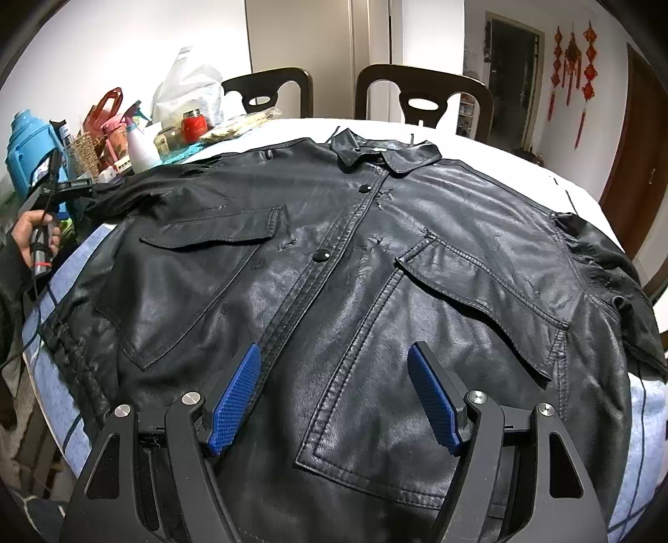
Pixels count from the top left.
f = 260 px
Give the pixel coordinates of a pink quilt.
I'd need a view that shows the pink quilt, and this one doesn't.
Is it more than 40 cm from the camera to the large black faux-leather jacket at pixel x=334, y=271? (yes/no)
No.
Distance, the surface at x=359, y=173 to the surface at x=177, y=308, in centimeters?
28.1 cm.
